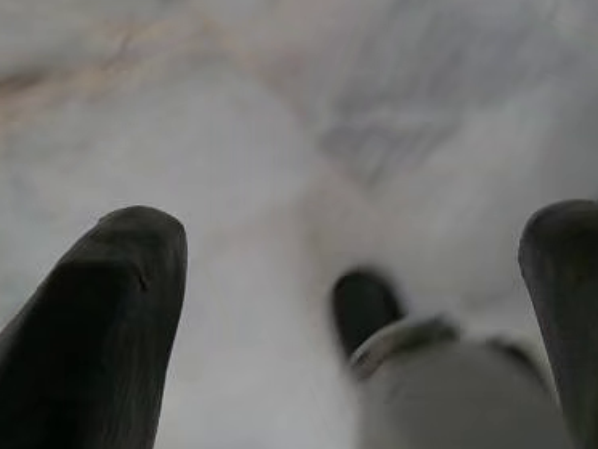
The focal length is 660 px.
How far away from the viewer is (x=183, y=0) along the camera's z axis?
2.041 feet

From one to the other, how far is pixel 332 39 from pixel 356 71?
0.04 m

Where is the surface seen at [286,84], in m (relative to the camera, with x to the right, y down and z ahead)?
(-0.013, -0.137, 0.625)

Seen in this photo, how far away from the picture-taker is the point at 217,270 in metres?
0.64

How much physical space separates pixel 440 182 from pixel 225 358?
0.27m

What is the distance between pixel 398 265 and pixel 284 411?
0.18 metres

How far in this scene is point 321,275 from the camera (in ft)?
2.09

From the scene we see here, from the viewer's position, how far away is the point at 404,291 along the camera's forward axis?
2.096 ft

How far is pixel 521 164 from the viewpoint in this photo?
2.061ft

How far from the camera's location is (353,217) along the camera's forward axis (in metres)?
0.63

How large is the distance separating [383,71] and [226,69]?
152mm

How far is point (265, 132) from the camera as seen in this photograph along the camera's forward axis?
2.059ft

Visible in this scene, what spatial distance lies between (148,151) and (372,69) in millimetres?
232

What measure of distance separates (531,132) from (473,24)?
0.390 ft

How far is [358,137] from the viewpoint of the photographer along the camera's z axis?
627 mm

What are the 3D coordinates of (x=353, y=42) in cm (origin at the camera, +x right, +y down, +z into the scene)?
(5.3, -17.7, 62.2)

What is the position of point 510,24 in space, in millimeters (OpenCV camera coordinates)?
(206, -195, 619)

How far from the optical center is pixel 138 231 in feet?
0.28
